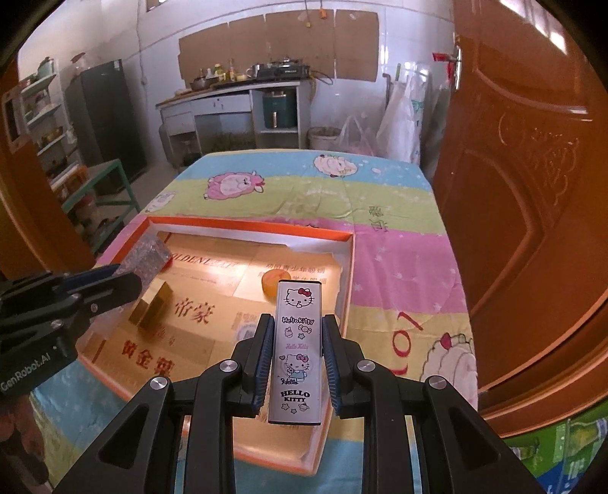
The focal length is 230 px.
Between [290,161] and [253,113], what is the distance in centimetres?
124.5

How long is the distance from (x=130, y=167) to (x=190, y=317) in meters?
2.77

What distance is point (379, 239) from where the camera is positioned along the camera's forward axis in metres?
0.29

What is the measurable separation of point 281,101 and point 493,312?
1.66m

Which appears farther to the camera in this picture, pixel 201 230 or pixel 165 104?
pixel 165 104

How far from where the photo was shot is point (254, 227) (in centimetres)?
27.0

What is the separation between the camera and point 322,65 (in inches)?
53.74

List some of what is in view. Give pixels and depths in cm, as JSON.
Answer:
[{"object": "striped sheep cloth", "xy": [395, 243], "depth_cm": 28.4}, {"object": "small gold box", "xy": [152, 304], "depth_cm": 20.9}, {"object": "Hello Kitty case", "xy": [297, 353], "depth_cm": 10.7}]

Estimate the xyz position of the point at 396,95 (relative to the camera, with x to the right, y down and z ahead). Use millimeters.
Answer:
(561, -955, 1027)

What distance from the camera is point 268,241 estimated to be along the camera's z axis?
0.918ft

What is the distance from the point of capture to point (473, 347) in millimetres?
181

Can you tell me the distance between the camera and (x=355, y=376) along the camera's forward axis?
7.6cm

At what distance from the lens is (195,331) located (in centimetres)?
20.5

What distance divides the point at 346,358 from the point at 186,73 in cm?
258.8

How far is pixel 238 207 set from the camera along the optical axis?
1.156ft

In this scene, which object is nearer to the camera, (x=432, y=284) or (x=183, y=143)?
(x=432, y=284)

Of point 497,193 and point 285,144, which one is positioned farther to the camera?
point 285,144

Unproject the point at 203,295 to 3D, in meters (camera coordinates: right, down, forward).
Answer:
(-0.102, 0.037, 0.231)
